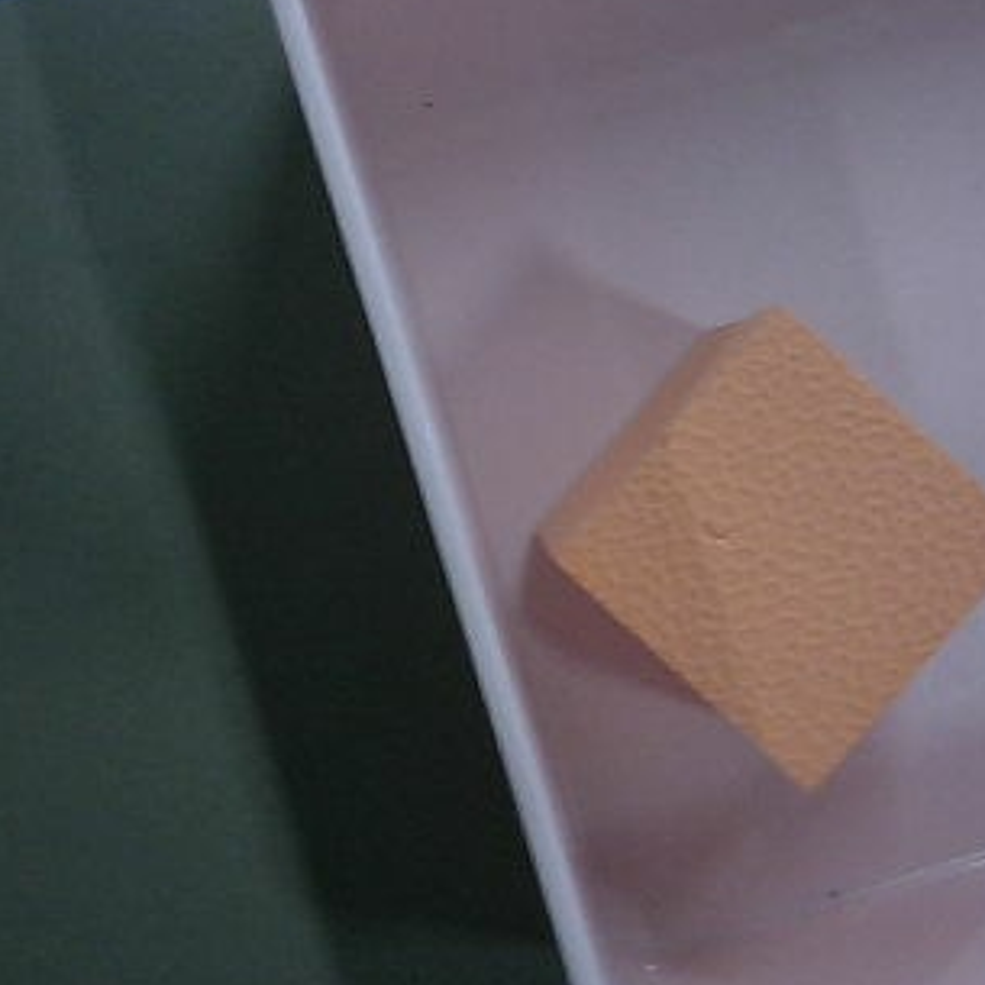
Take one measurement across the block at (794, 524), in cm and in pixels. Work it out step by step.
Actual size ≈ 6.0 cm
Edges: (669, 663), (896, 412)
Size in the image = √((896 − 669)² + (663 − 412)²) = 338 px
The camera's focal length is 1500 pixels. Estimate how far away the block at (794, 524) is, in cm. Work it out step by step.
Depth = focal length × actual size / size in the image = 1500 × 6.0 / 338 = 26.6 cm
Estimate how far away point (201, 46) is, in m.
0.321
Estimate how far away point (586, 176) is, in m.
0.318
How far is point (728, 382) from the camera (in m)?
0.266
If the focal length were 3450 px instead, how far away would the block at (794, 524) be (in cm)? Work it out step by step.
Depth = focal length × actual size / size in the image = 3450 × 6.0 / 338 = 61.2 cm
